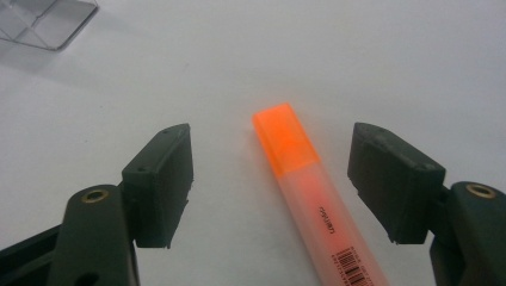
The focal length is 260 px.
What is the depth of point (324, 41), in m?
0.192
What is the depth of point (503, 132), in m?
0.152
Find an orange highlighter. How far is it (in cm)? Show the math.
Position in the image: (304, 184)
Endpoints: (292, 215), (337, 191)
Apparent size = √((337 - 292)² + (215 - 191)²) = 51 px
Physical size ≈ 2.5 cm
Depth = focal length · physical size / apparent size = 260 · 2.5 / 51 = 12.7 cm
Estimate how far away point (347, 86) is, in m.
0.172
